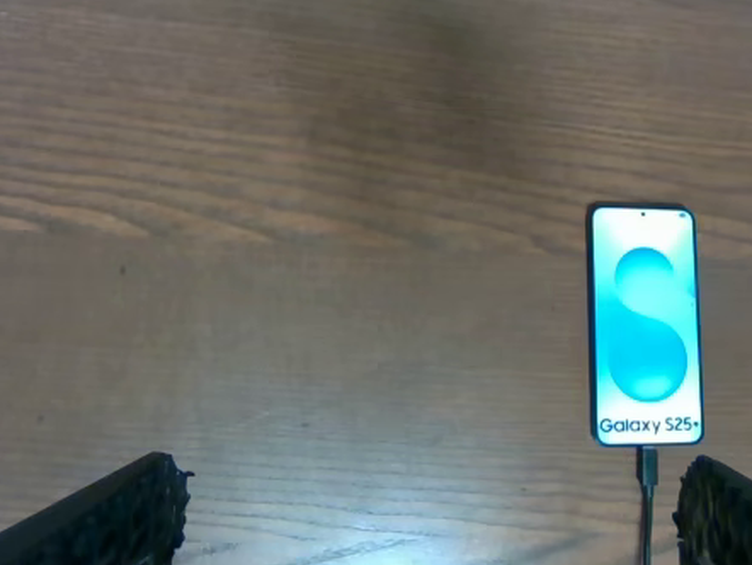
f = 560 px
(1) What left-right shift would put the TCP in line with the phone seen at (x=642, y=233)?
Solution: My estimate is 13.8 cm right.
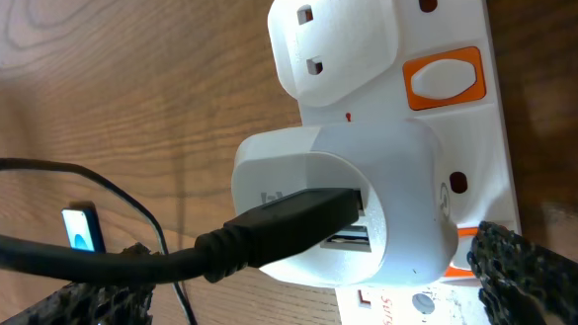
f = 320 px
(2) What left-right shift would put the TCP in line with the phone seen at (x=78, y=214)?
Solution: My estimate is 23.1 cm left.
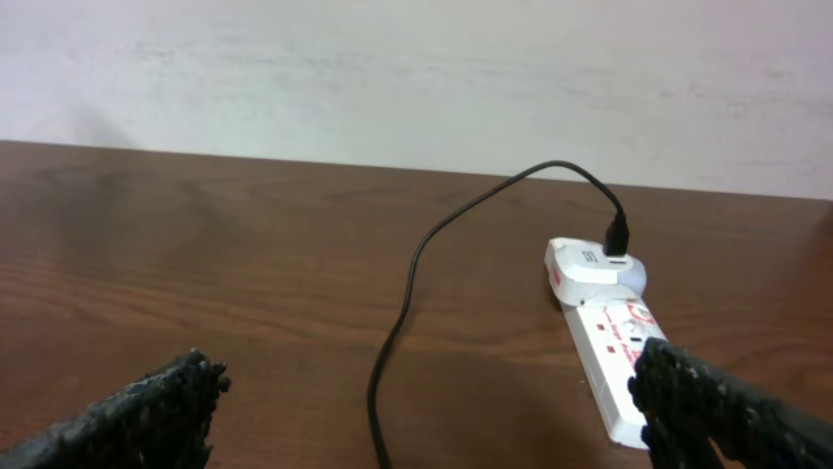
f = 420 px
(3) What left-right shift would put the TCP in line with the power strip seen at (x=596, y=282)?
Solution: My estimate is 13.8 cm right.
